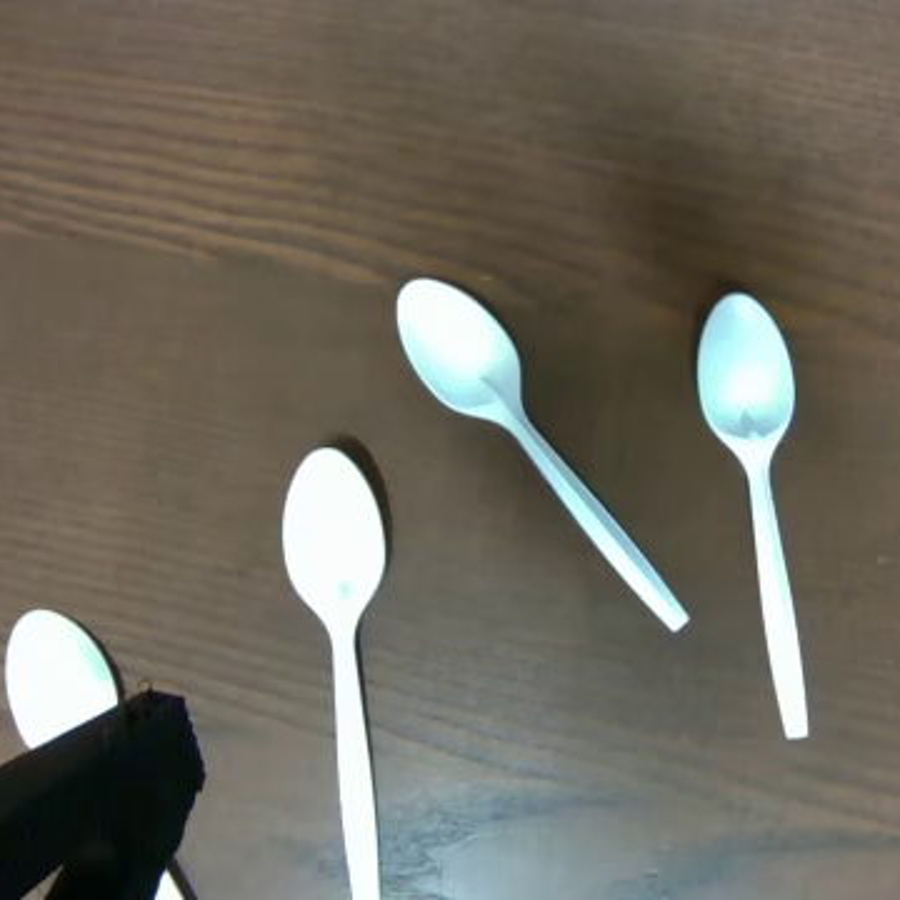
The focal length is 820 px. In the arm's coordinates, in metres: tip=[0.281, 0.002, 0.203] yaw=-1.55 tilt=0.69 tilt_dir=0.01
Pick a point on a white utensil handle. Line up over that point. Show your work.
White utensil handle: at (611, 538)
Where the gripper would land: (553, 676)
Offset right in the picture ~ 0.022 m
Offset up in the picture ~ 0.052 m
Picture right, in the arm's axes = (cos(yaw), sin(yaw)) = (cos(-1.55), sin(-1.55)) = (0.021, -1.000)
Picture up, in the arm's axes = (-sin(yaw), cos(yaw)) = (1.000, 0.021)
Move = offset right * picture right + offset up * picture up = 0.022 * (0.021, -1.000) + 0.052 * (1.000, 0.021) = (0.052, -0.021) m
Target = tip + move = (0.281, 0.002) + (0.052, -0.021) = (0.333, -0.019) m
Distance to move = sqrt(0.052**2 + (-0.021)**2) = 0.056 m
Lined up before the move (within 0.02 m)? 0.056 >= 0.02, so no
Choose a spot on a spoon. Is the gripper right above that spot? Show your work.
Spoon: at (461, 348)
Where the gripper would land: (553, 676)
Offset right in the picture ~ -0.037 m
Offset up in the picture ~ 0.125 m
Picture right, in the arm's axes = (cos(yaw), sin(yaw)) = (cos(-1.55), sin(-1.55)) = (0.021, -1.000)
Picture up, in the arm's axes = (-sin(yaw), cos(yaw)) = (1.000, 0.021)
Move = offset right * picture right + offset up * picture up = -0.037 * (0.021, -1.000) + 0.125 * (1.000, 0.021) = (0.124, 0.040) m
Target = tip + move = (0.281, 0.002) + (0.124, 0.040) = (0.405, 0.042) m
Distance to move = sqrt(0.124**2 + 0.040**2) = 0.130 m
Lined up (within 0.02 m)? 0.130 >= 0.02, so no
